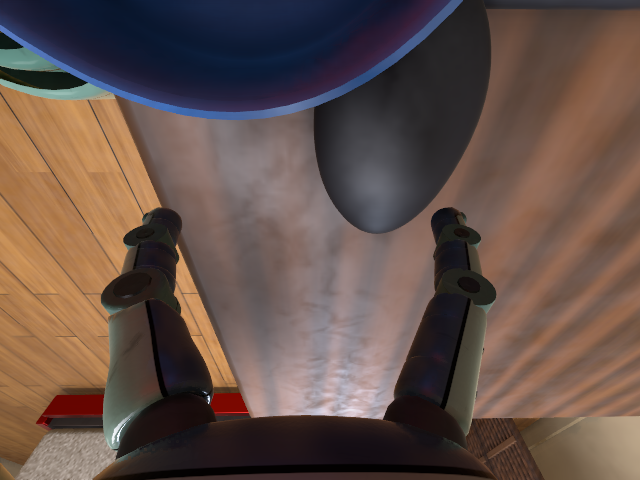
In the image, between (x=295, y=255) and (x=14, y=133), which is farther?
(x=14, y=133)

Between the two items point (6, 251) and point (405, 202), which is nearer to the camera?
point (405, 202)

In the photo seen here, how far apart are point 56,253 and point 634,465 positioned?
3.674 m

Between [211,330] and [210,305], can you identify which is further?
[211,330]

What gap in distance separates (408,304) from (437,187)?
0.392 ft

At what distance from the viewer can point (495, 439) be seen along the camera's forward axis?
191.9 centimetres

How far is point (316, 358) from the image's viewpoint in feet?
0.847

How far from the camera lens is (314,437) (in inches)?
1.19

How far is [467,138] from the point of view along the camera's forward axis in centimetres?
10.6

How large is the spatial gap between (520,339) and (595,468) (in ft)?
10.295

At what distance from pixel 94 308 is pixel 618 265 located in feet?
6.001

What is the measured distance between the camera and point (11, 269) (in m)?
1.154

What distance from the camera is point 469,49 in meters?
0.086

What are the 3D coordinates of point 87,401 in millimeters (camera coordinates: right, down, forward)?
(-1630, 1132, 1794)

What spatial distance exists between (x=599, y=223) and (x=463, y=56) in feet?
0.514

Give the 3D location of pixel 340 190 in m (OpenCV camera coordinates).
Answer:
(0.010, -0.023, 0.120)

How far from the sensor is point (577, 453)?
2141 mm

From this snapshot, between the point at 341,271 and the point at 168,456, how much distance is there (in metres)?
0.158

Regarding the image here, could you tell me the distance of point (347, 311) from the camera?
21.2cm

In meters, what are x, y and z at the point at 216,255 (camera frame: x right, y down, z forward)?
(-0.070, 0.010, 0.173)

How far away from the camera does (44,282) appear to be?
3.963ft

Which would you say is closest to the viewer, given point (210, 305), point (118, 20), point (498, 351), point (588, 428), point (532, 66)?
point (118, 20)

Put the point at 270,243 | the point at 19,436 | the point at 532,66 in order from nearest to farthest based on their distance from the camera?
the point at 532,66
the point at 270,243
the point at 19,436
